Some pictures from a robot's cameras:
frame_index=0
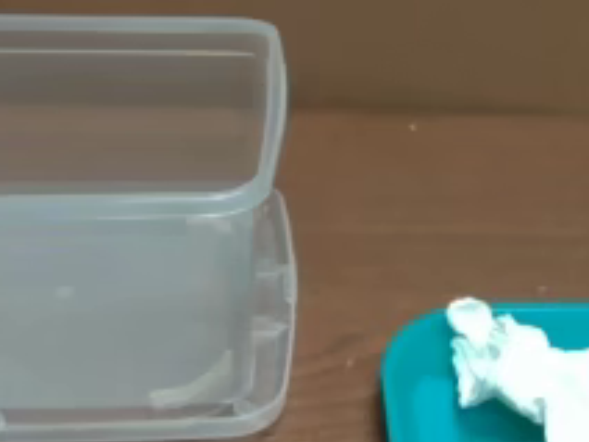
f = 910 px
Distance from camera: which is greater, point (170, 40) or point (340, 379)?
point (170, 40)

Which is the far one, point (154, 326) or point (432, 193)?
point (432, 193)

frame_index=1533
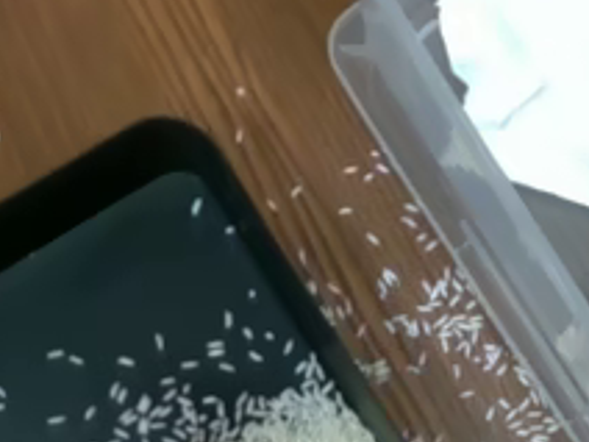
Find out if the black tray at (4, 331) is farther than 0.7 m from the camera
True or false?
false

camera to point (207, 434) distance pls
around 0.371 m

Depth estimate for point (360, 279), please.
around 0.389 m

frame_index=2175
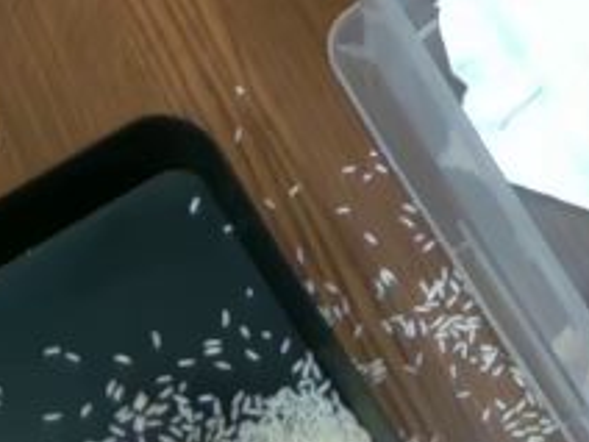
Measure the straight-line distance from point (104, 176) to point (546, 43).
around 0.201 m

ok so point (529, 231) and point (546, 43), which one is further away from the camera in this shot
point (546, 43)

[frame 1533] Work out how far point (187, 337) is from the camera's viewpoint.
around 0.383 m

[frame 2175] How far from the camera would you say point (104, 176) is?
around 0.393 m

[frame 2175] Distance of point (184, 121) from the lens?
around 0.388 m

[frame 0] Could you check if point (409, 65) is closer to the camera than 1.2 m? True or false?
true

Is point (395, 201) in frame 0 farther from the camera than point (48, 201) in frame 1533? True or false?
true

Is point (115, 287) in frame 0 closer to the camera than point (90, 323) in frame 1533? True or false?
true

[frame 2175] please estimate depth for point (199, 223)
around 0.395 m

